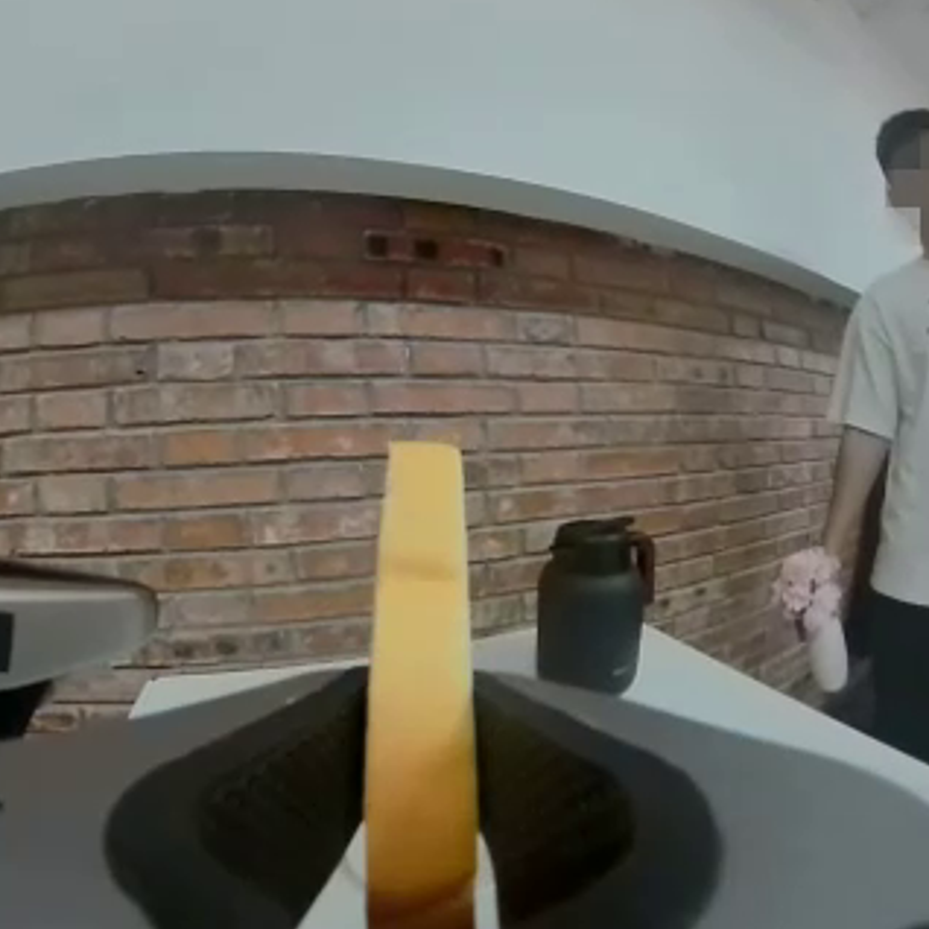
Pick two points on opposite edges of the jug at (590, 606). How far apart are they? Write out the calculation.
Physical span ≈ 12.7 cm
Edge pixels: (538, 606), (644, 606)
Apparent span = 644 − 538 = 106 px
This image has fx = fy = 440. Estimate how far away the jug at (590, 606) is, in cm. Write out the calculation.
Distance = focal length × physical span / apparent span = 440 × 12.7 / 106 = 52.7 cm
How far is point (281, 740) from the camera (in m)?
0.075
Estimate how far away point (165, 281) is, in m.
0.521
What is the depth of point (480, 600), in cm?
69.1
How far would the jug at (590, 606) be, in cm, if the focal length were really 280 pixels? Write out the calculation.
Distance = focal length × physical span / apparent span = 280 × 12.7 / 106 = 33.5 cm
